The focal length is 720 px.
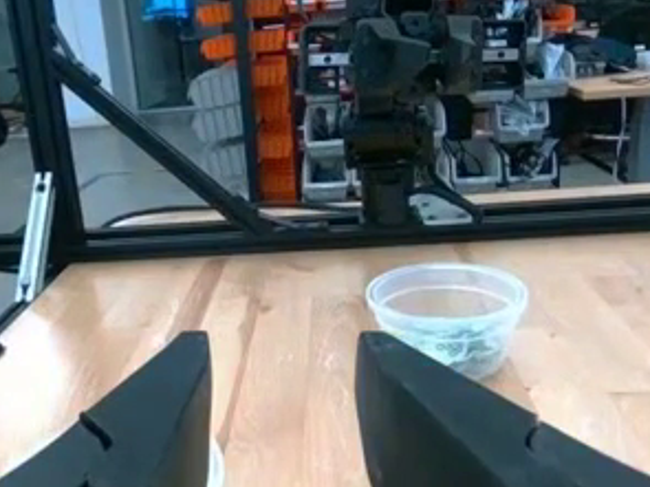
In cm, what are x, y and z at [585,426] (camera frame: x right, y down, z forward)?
(14.8, 10.6, 44.3)

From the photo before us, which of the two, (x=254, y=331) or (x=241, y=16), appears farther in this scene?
(x=241, y=16)

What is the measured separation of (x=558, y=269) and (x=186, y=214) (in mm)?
435

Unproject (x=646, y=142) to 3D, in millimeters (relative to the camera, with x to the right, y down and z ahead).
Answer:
(1058, -342, 2580)

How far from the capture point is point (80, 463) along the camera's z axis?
0.062 meters

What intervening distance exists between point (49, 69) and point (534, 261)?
0.528 meters

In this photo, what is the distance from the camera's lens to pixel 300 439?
0.436 metres

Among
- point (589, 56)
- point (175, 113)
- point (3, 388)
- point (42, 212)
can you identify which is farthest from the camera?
point (175, 113)

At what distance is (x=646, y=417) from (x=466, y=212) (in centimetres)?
37.9

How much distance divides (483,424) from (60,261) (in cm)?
76.4

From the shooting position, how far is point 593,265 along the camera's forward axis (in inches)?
27.15

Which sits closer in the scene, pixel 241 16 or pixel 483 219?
pixel 483 219

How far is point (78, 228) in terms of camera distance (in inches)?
30.97

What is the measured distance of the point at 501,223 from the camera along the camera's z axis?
77.3 centimetres

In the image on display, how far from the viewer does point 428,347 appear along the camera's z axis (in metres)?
0.478

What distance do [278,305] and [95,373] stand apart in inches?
7.10

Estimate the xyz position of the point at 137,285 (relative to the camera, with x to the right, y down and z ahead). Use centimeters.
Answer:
(-19.2, 4.3, 70.6)

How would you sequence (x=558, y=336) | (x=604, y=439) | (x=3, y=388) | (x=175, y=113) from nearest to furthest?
(x=604, y=439) < (x=3, y=388) < (x=558, y=336) < (x=175, y=113)

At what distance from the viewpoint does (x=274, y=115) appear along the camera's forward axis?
2.656m

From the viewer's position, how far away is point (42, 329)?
614 mm

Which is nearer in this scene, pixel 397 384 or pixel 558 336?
pixel 397 384

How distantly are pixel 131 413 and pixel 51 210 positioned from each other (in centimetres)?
72.6

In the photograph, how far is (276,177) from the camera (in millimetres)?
2720
